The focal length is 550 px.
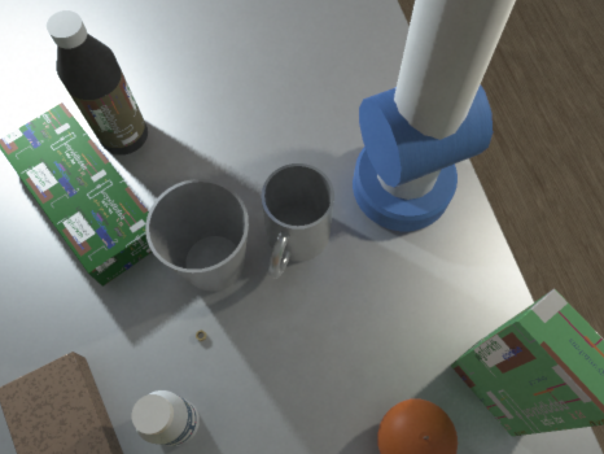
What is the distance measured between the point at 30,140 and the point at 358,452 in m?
0.46

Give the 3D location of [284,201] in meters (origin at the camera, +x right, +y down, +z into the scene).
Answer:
(-0.018, -0.027, 0.587)

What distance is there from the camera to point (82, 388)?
494 millimetres

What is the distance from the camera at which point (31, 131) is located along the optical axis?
0.59m

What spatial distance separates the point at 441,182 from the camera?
0.58 metres

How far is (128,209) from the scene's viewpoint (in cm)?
55.7

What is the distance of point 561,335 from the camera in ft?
1.20

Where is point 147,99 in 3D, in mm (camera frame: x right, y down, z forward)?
(-182, -149, 660)

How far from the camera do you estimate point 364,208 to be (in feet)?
1.92

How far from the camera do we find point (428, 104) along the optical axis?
429mm

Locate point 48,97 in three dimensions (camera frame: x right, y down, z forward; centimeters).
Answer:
(-29.6, -15.1, 66.0)

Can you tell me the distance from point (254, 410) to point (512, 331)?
0.26 metres

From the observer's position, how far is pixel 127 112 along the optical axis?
0.58m

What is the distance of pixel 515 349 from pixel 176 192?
0.32 m

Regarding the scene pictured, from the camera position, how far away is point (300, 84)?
0.67m

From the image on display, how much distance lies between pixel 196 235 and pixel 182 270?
4.24 inches
